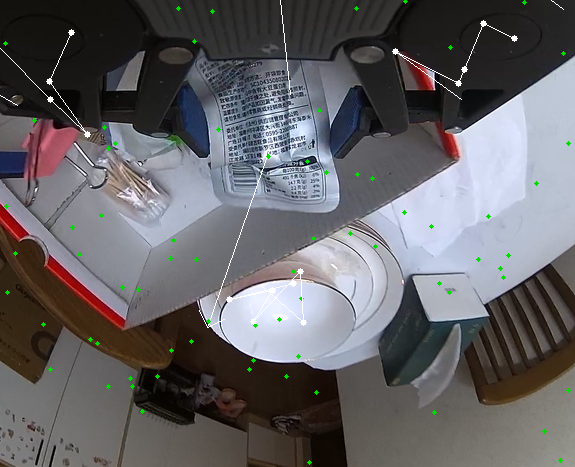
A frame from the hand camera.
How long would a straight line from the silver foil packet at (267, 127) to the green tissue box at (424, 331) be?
11.1 inches
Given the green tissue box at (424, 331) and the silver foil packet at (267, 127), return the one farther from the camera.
the green tissue box
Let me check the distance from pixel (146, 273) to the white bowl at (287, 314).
5.5 inches
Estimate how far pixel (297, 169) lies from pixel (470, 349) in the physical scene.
37.6 inches
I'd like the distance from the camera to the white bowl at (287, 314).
12.0 inches
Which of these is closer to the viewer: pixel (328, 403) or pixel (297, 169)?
pixel (297, 169)
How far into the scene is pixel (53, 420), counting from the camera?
43.2 inches
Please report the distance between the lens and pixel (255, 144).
6.0 inches
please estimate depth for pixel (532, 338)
30.8 inches
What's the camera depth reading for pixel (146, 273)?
11.3 inches
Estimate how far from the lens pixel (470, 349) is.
32.9 inches
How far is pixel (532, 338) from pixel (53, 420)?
80.3 inches
